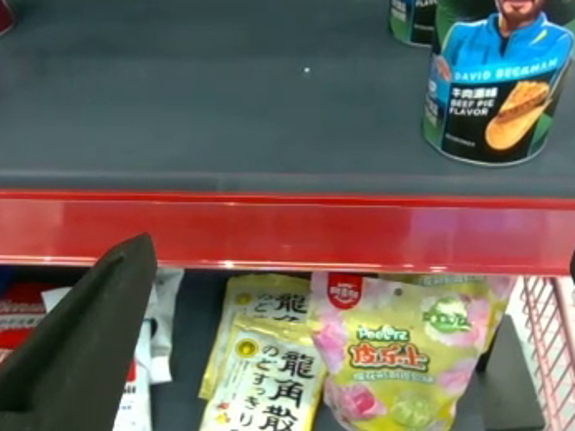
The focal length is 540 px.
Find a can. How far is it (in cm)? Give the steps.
Location: (511, 15)
Edge pixels: (433, 55), (564, 72)
Apparent span = √((564 - 433)² + (72 - 55)²) = 132 px
Real span ≈ 5.9 cm
Depth = focal length × real span / apparent span = 540 × 5.9 / 132 = 24.1 cm
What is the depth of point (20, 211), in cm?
27.9
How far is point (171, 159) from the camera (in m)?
0.283
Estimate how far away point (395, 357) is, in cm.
53.2
